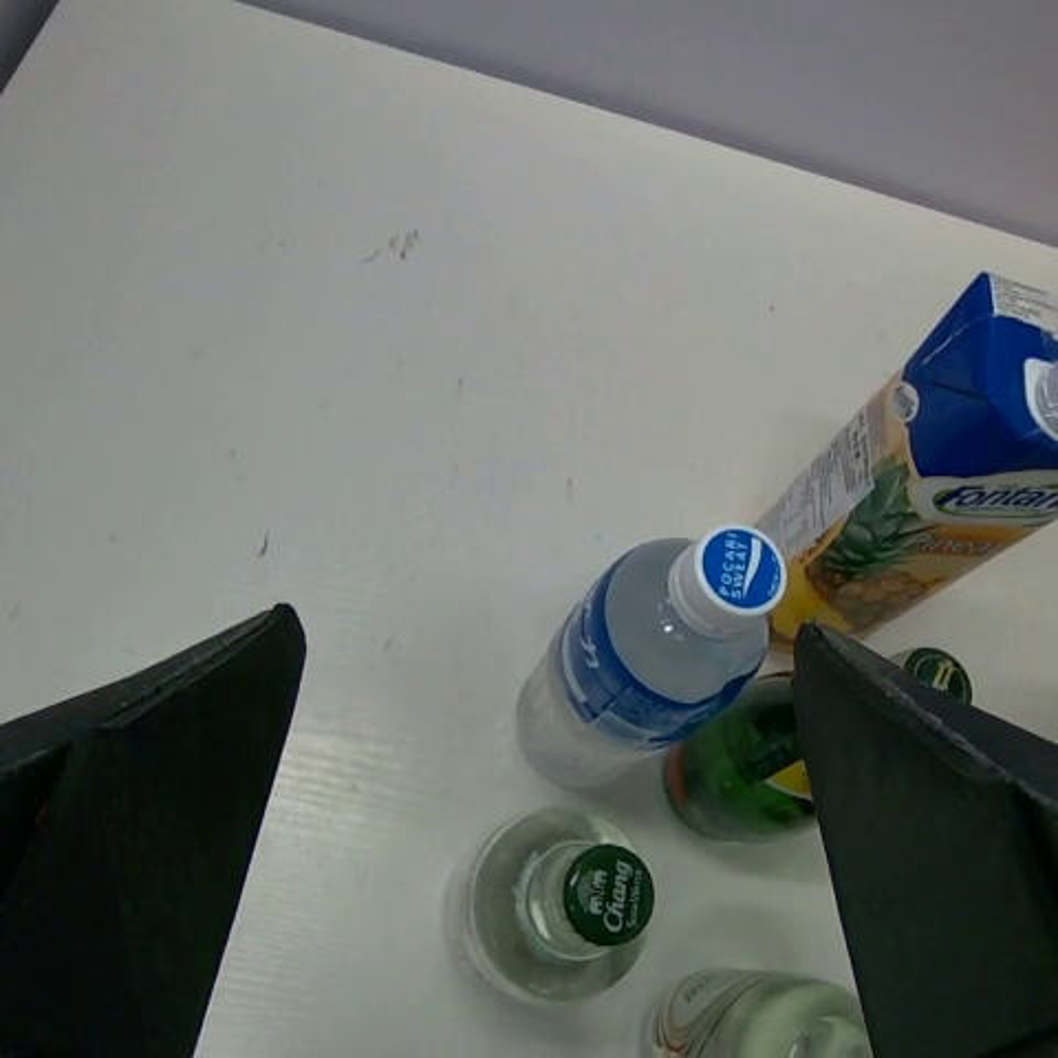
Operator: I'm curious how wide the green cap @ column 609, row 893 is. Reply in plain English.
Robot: To grasp the green cap @ column 609, row 893, the gripper must open about 2.6 centimetres.
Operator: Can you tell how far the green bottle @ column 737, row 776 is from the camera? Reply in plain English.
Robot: The distance from the camera to the green bottle @ column 737, row 776 is 35.3 centimetres.
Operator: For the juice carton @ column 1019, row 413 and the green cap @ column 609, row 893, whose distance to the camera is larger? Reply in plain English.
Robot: Comparing the juice carton @ column 1019, row 413 with the green cap @ column 609, row 893, the object at greater depth is the juice carton.
